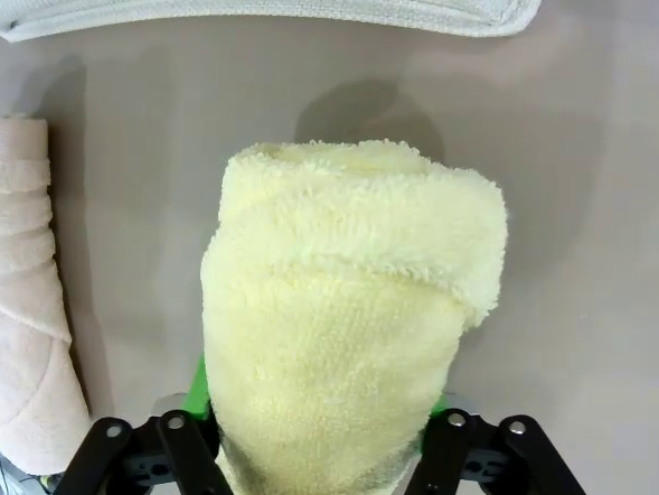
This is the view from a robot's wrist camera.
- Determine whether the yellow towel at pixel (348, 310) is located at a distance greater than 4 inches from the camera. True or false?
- false
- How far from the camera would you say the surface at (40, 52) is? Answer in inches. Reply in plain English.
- I'd estimate 6 inches.
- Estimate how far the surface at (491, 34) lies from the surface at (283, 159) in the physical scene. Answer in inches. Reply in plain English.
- Approximately 3 inches.
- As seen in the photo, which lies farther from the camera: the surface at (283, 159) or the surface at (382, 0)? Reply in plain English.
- The surface at (382, 0), by depth.
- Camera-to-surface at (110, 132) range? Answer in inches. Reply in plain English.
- It's roughly 6 inches from the lens.
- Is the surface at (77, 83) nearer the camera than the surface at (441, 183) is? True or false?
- false
